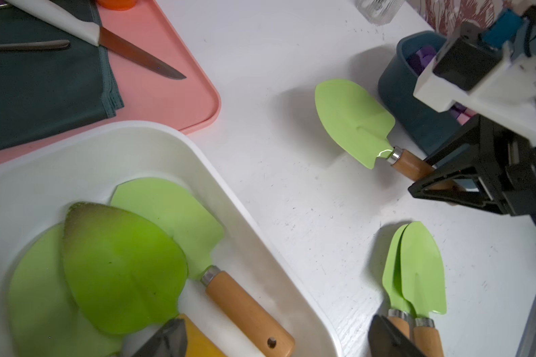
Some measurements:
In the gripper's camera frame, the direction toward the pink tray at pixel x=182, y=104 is up.
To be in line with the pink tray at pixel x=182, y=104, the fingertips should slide 11.0 cm to the left.
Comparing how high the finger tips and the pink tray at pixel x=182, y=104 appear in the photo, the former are lower.
